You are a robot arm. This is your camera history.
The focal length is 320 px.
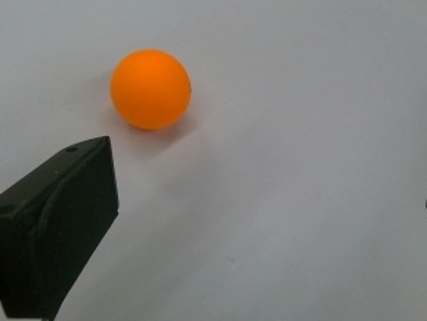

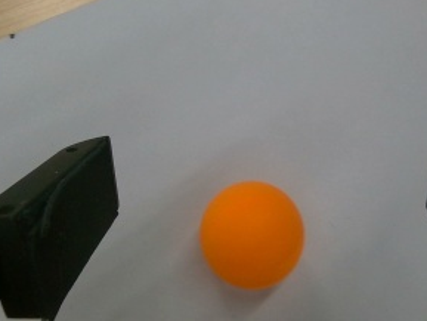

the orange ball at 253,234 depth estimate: 114 mm
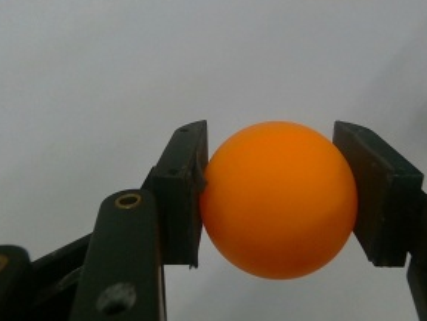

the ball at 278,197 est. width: 41 mm
